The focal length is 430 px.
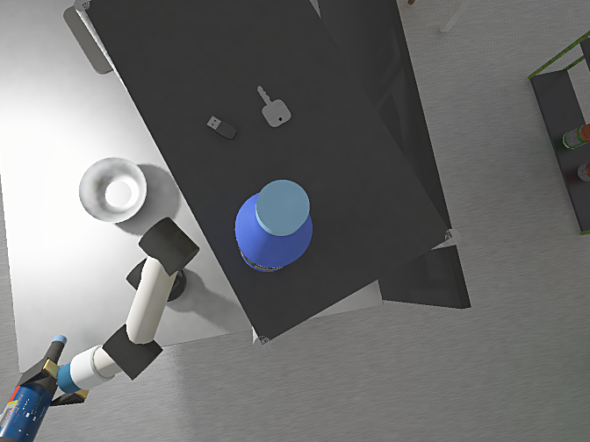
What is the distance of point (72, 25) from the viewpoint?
1.137 meters

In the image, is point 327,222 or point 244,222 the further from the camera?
point 327,222

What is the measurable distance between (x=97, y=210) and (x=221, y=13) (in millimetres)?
730

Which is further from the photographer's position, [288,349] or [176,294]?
[288,349]

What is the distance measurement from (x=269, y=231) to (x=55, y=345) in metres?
0.918

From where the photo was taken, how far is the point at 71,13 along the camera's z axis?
1.142 meters

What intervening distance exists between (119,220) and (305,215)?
3.006 feet

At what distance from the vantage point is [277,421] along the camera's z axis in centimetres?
177.7

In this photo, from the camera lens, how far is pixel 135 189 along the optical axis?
1.094m

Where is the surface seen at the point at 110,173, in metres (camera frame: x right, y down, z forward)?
(-0.481, -0.124, 1.086)

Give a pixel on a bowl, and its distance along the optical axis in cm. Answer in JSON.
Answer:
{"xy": [111, 189], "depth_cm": 108.9}

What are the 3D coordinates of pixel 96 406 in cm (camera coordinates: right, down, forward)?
(-81.6, 76.4, 170.9)

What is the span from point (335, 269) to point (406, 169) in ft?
0.459

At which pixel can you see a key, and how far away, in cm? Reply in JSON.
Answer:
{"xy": [274, 110], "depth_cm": 48.6}

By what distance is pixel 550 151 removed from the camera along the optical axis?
2.082 metres

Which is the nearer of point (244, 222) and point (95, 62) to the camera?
point (244, 222)

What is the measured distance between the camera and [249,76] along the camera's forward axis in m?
0.494

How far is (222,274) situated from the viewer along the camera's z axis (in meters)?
1.091

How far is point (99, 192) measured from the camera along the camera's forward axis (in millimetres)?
1082

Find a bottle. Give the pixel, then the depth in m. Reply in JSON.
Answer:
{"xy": [28, 402], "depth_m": 0.799}
